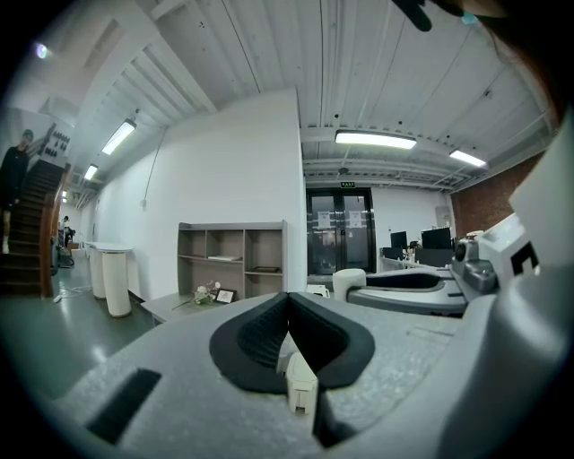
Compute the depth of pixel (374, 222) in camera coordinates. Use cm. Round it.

351 cm.

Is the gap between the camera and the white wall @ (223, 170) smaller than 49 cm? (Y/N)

N.

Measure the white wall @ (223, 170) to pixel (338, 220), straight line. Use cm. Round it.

332 cm.

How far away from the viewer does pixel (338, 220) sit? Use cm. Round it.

372 cm.

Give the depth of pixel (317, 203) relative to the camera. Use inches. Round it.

151 in.

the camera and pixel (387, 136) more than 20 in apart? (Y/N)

Y.

